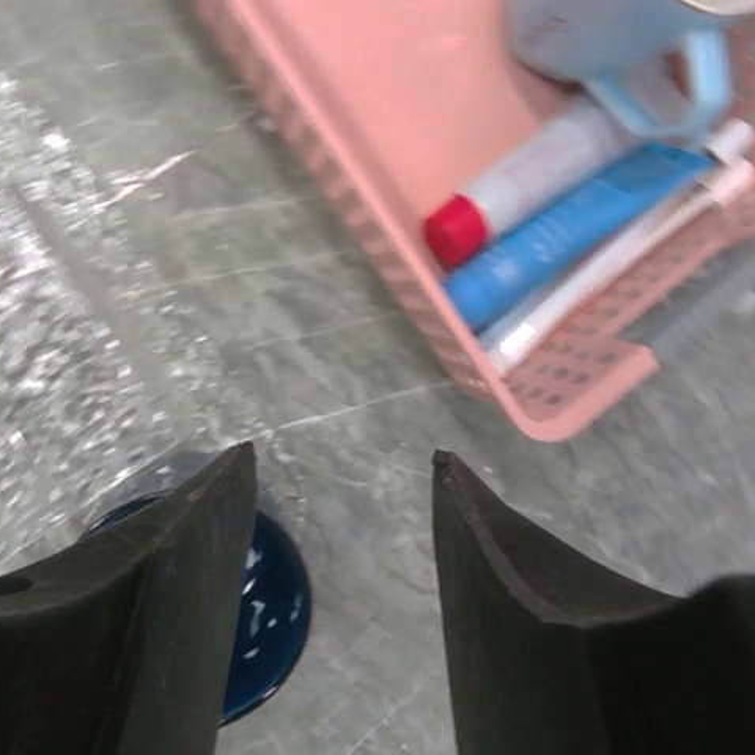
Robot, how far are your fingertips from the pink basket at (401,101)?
23.4 cm.
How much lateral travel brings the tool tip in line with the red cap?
Right: 4.5 cm.
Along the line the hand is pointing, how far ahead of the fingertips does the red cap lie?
16.9 cm.
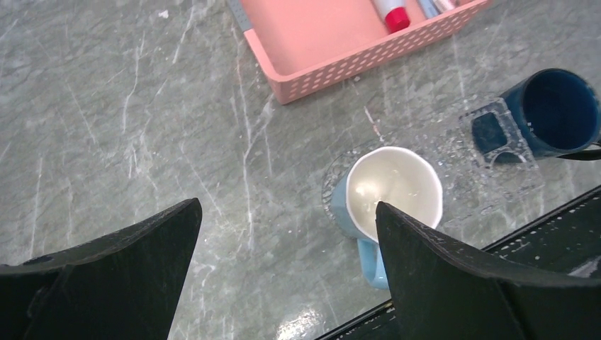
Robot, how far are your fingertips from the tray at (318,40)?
31.0 cm.
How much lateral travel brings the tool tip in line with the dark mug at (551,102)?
Right: 29.1 cm.
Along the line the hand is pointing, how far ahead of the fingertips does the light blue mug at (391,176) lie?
11.1 cm.
